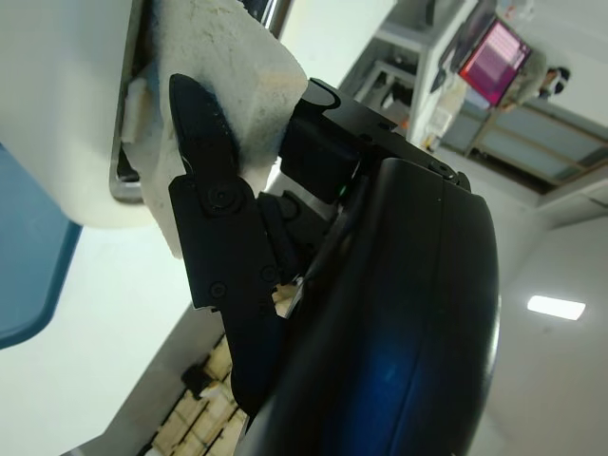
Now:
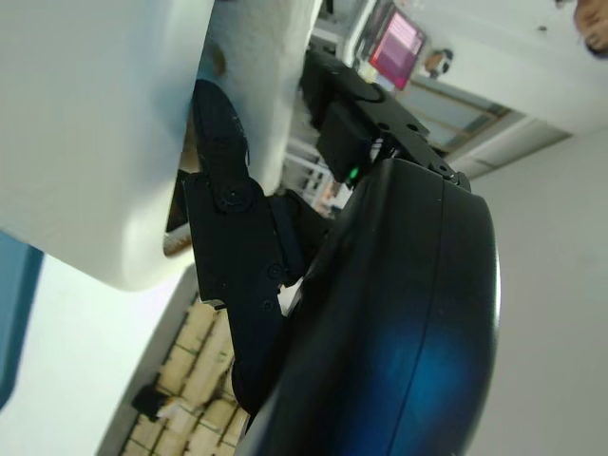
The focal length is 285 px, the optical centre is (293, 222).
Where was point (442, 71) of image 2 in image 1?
[554, 92]
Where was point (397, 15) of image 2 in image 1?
[499, 26]
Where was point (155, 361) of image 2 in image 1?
[207, 343]
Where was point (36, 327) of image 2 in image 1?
[76, 268]
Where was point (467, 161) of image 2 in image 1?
[578, 199]
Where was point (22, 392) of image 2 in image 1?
[58, 322]
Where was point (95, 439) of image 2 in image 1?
[123, 389]
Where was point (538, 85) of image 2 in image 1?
out of view
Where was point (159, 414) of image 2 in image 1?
[202, 394]
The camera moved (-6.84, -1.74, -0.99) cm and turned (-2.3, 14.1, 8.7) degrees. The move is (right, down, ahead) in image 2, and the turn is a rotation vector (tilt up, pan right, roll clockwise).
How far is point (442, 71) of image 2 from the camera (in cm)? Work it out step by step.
Same point in image 1: (554, 92)
Lens distortion: too large to triangulate
Estimated depth: about 296.5 cm
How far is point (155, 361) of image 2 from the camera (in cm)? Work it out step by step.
Same point in image 1: (207, 343)
Lens distortion: small
With the camera's turn undone = (207, 343) rotated by (2.3, -14.1, -8.7) degrees = (147, 360)
Shift in x = 147 - 155 = -8 px, too small to triangulate
Estimated depth: about 278.5 cm
